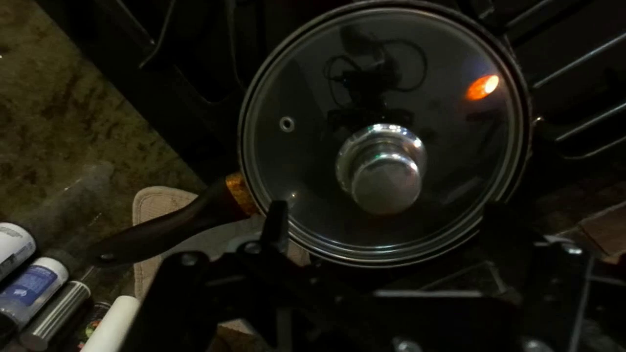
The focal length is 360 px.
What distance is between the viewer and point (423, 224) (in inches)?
10.99

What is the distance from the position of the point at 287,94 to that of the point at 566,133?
0.725 feet

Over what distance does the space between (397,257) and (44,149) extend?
0.380m

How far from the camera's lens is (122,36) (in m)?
0.307

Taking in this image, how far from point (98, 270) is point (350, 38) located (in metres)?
0.444

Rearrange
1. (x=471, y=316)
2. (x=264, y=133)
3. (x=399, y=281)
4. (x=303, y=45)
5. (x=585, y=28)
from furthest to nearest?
(x=399, y=281) → (x=585, y=28) → (x=264, y=133) → (x=303, y=45) → (x=471, y=316)

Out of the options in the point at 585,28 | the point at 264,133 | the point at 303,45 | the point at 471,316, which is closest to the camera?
the point at 471,316

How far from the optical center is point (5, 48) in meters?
0.334

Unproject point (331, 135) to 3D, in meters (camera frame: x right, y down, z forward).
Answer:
(0.011, -0.028, 0.243)

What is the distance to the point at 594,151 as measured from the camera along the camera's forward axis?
0.314 metres

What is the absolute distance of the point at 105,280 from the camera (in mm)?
476

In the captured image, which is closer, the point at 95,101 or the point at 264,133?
the point at 264,133

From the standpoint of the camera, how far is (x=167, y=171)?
38.5 centimetres

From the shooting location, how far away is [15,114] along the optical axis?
36.7cm

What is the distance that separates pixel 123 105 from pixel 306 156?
216 mm

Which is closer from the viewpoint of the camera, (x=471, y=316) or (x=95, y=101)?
(x=471, y=316)

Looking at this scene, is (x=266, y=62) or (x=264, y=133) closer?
(x=266, y=62)

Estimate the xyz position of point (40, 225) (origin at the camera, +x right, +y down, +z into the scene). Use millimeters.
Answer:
(-333, 58, 436)

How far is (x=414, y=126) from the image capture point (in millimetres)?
237

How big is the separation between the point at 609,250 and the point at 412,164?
29.0 cm

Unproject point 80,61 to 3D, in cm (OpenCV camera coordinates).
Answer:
(-21.8, -10.8, 33.5)

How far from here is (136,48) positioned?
0.295 metres

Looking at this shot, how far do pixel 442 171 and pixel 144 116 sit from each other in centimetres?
28.2
